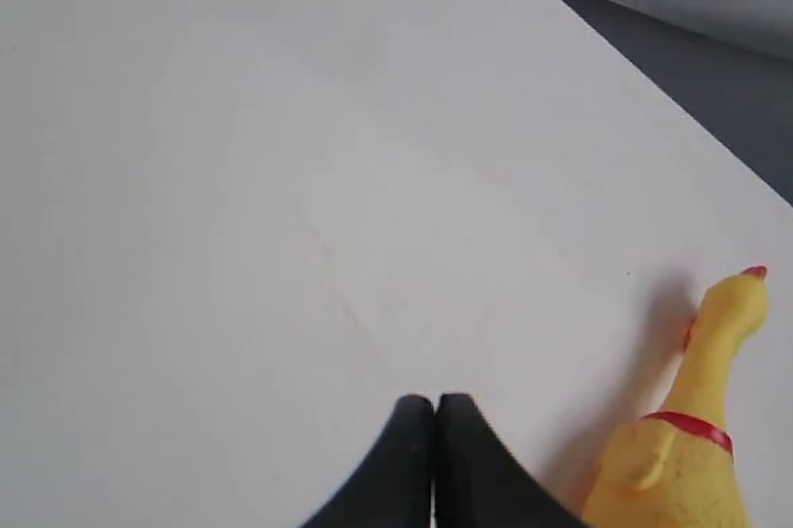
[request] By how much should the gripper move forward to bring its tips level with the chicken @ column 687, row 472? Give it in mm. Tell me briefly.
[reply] 181 mm or so.
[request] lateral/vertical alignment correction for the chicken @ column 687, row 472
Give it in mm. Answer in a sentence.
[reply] Move 128 mm right and 129 mm down to align with the chicken @ column 687, row 472.
